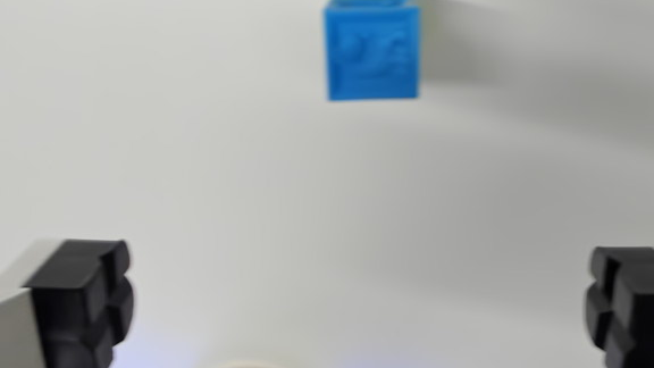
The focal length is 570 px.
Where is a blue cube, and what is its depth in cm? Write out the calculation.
Location: (371, 32)
Edge pixels: (328, 49), (418, 47)
Apparent size = √((418 − 328)² + (49 − 47)²) = 90 px
Real size ≈ 5.1 cm
Distance = focal length × real size ÷ apparent size = 570 × 5.1 ÷ 90 = 32.3 cm
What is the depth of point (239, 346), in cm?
49.6
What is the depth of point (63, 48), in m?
0.425
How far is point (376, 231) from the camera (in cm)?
46.3
